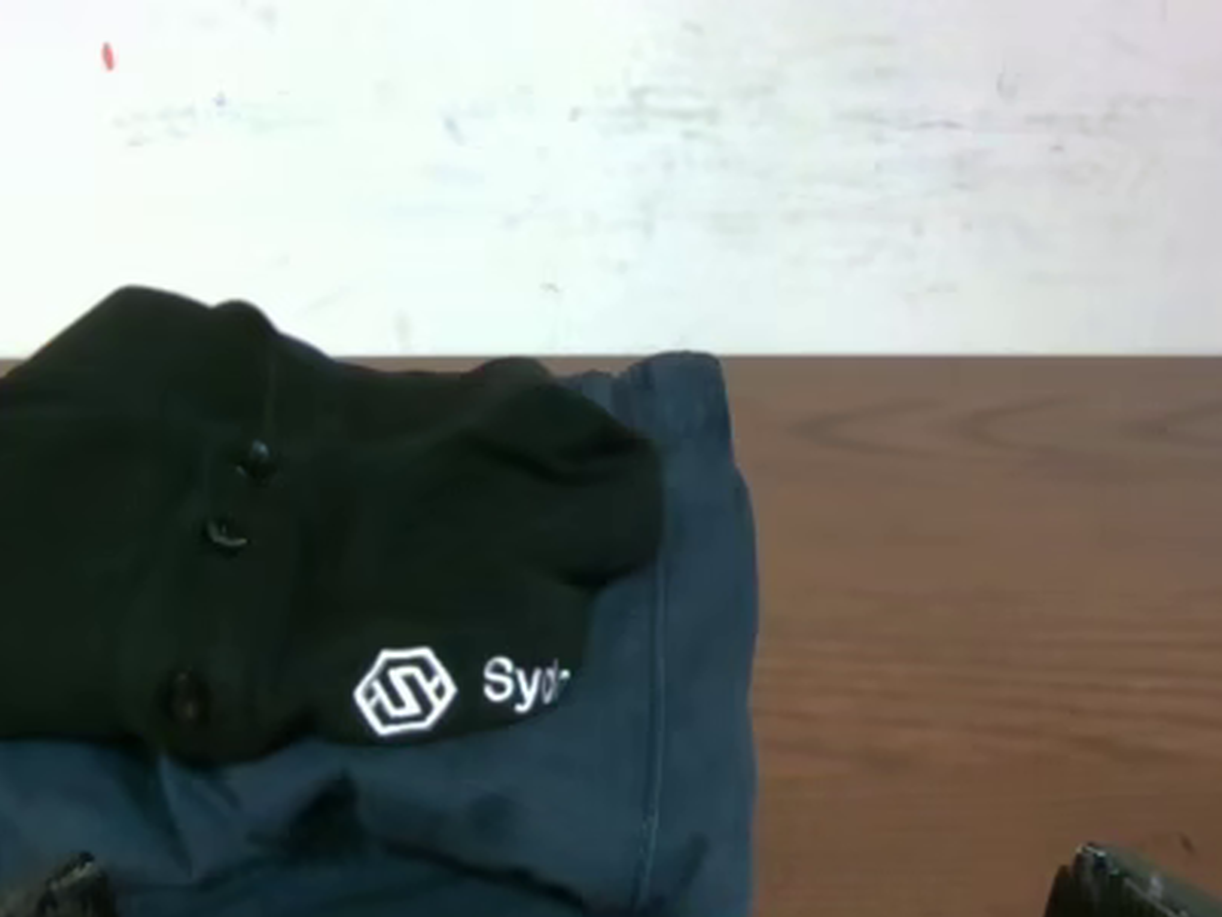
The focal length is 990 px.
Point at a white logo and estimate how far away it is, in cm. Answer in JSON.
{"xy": [403, 696], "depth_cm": 23.9}
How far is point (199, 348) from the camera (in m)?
0.322
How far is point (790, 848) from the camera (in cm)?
30.4
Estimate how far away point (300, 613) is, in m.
0.246
